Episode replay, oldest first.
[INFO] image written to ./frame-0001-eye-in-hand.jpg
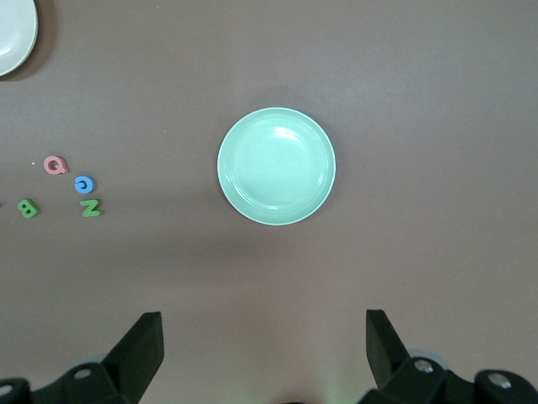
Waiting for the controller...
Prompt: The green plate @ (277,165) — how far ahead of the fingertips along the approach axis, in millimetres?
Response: roughly 444 mm

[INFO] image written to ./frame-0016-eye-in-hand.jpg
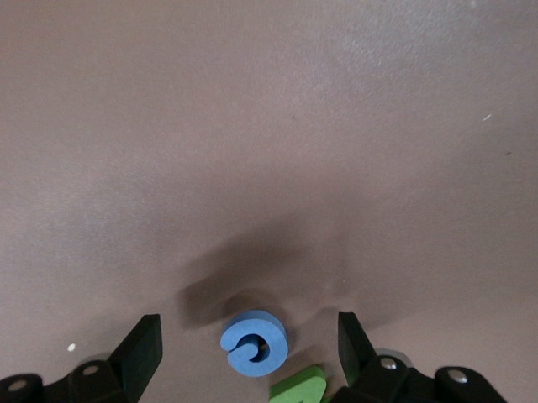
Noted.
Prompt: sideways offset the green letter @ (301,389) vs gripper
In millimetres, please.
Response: right 26 mm

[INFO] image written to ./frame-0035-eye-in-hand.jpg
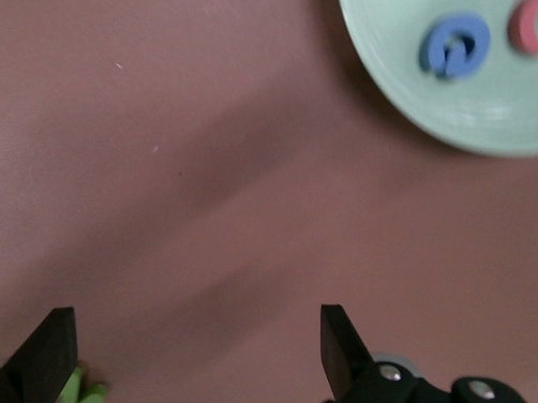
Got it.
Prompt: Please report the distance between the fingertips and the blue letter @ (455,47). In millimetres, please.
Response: roughly 177 mm

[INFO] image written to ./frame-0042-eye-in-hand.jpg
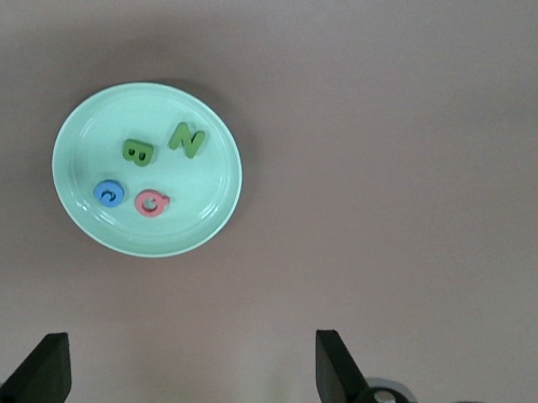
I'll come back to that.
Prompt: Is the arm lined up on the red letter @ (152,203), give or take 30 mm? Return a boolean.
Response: false

